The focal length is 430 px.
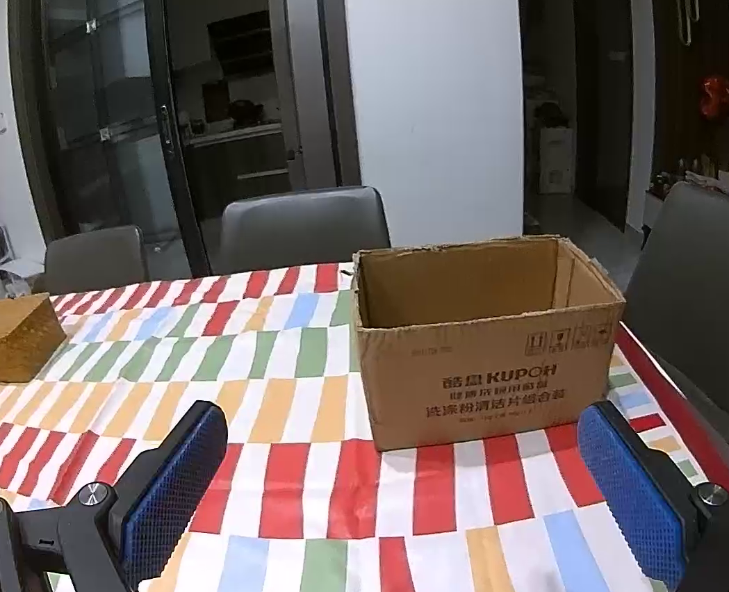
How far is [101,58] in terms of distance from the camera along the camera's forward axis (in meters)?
1.35

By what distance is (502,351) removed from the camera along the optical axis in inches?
13.11

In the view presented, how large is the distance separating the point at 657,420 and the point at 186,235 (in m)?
1.76

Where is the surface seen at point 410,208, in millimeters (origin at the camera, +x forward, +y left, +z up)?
(1526, -165, 319)

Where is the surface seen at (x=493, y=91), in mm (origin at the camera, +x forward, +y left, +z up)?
(1300, -431, 704)

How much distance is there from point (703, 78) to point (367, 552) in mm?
2858

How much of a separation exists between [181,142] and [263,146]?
1.86 metres

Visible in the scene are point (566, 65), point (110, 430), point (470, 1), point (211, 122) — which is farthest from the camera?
point (211, 122)

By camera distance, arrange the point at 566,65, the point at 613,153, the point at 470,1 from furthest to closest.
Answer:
the point at 566,65
the point at 613,153
the point at 470,1

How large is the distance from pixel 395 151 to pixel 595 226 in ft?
6.51

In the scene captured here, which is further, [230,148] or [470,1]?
[230,148]

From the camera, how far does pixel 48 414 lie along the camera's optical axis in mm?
481

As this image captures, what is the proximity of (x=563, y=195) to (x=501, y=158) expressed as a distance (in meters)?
2.33

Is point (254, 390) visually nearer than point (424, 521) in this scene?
No

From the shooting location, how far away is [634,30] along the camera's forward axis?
186.4cm

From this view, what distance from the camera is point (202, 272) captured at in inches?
70.65

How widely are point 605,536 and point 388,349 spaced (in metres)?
0.24

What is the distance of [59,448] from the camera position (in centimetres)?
42.2

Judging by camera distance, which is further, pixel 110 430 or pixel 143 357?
pixel 143 357

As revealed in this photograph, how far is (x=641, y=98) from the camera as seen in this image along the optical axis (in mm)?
2014

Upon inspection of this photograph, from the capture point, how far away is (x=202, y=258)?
1767mm

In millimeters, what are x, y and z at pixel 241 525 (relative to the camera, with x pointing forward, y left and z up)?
(336, 115, -207)

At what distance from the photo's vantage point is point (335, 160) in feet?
4.94
